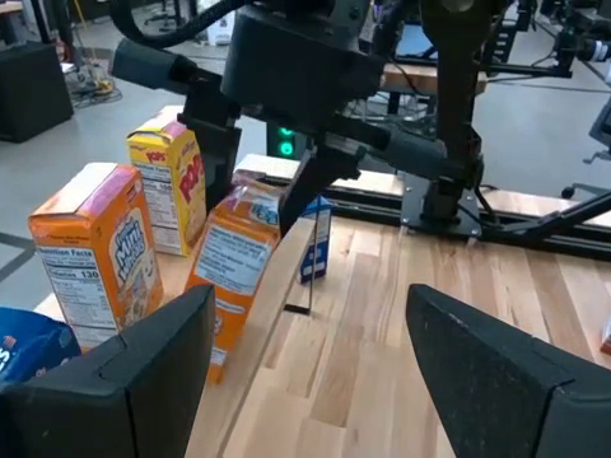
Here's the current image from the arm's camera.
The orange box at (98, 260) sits 24.4 cm from the camera.
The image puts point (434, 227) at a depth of 68.8 cm.
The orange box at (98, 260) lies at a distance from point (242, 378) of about 12.9 cm.
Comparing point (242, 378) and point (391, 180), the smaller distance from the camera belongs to point (242, 378).
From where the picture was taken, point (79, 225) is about 23.1 cm away.
